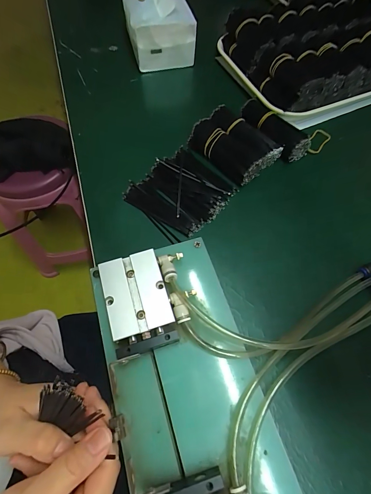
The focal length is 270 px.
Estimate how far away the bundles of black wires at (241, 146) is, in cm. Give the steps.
Edges: (198, 121), (263, 169)
Real span ≈ 10.6 cm
Apparent span = √((263 - 198)² + (169 - 121)²) = 81 px
Depth = focal length · real span / apparent span = 270 · 10.6 / 81 = 35.3 cm
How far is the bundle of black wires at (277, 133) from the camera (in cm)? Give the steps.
Edges: (241, 110), (306, 154)
Real span ≈ 10.7 cm
Apparent span = √((306 - 241)² + (154 - 110)²) = 78 px
Depth = focal length · real span / apparent span = 270 · 10.7 / 78 = 37.0 cm
